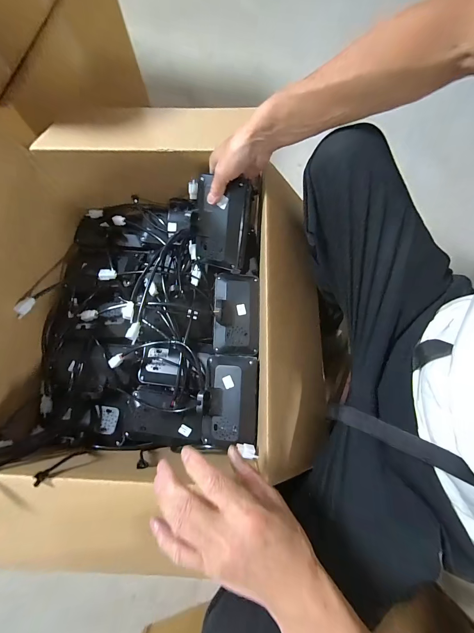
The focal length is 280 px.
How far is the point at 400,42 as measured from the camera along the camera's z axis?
0.979ft

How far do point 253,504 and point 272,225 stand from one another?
46.6 cm

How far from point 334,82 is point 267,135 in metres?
0.096

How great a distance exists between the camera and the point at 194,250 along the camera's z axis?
569 millimetres

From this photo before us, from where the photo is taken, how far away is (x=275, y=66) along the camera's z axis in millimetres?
1471

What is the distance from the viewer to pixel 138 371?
556mm

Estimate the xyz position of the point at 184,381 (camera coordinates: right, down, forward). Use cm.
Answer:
(-10.3, 12.8, 54.0)

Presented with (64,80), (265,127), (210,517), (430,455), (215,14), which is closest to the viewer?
(210,517)

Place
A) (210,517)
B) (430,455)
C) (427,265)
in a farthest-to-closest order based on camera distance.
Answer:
(427,265) > (430,455) > (210,517)

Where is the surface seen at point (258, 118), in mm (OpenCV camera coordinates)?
(29, -268, 373)

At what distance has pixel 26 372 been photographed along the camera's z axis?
499 millimetres

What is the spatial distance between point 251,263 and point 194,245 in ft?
0.436

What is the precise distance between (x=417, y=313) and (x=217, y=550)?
42.9cm

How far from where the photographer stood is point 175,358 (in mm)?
549

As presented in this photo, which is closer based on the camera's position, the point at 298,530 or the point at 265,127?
the point at 298,530

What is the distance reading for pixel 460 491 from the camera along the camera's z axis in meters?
0.349

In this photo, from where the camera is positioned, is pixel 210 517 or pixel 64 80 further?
pixel 64 80

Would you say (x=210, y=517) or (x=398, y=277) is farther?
(x=398, y=277)

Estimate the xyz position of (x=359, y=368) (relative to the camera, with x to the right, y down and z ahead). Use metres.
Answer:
(0.194, 0.081, 0.434)

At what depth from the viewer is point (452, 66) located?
296mm

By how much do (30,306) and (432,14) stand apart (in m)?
0.664

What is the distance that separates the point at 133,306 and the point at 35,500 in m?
0.315

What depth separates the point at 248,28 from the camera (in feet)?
4.407
